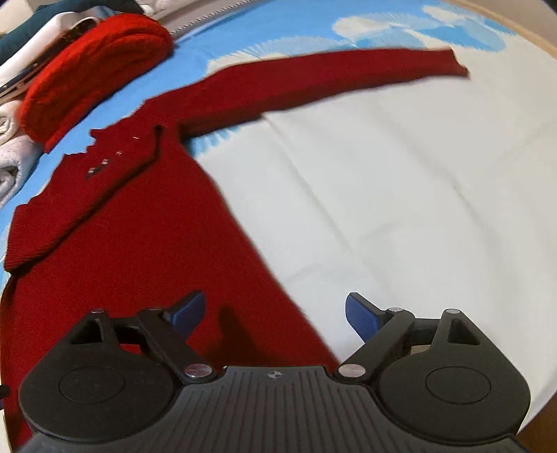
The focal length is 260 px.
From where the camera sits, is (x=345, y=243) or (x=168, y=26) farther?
(x=168, y=26)

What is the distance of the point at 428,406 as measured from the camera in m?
0.040

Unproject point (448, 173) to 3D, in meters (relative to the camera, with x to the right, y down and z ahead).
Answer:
(0.175, -0.062, 0.219)

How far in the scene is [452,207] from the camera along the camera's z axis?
0.202m

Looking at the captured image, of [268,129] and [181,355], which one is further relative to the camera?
[268,129]

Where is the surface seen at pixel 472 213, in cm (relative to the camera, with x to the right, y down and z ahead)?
(18.2, -2.0, 19.3)

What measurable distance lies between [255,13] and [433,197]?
0.955 meters

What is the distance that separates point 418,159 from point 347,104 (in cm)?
12.8

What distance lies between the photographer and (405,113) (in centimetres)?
27.4

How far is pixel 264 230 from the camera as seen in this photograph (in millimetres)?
244

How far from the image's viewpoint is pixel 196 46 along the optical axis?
63.9 cm

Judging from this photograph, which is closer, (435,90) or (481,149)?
(481,149)

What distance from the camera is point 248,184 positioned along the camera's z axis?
0.907ft

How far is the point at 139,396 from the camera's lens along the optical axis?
4.5 centimetres

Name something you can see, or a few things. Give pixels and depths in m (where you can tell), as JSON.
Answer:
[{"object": "folded red knit garment", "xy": [94, 66], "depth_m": 0.525}, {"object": "cardigan", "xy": [139, 227]}]

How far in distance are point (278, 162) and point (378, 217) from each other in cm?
12.7

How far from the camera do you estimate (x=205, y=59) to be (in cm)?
53.9

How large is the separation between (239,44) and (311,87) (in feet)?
1.289
